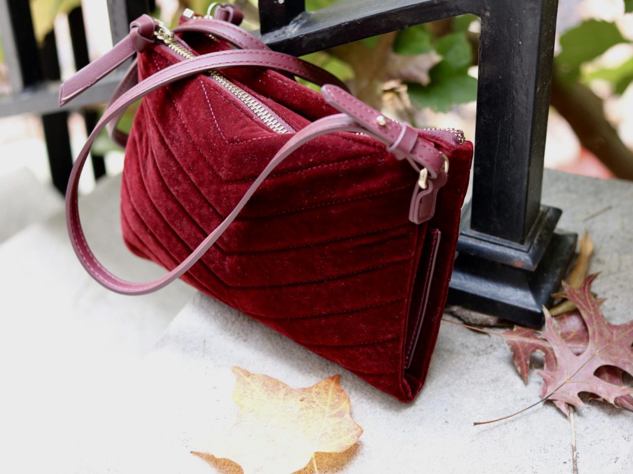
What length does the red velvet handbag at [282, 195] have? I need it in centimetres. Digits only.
25.7

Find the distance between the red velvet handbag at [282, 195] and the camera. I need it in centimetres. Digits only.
60.8

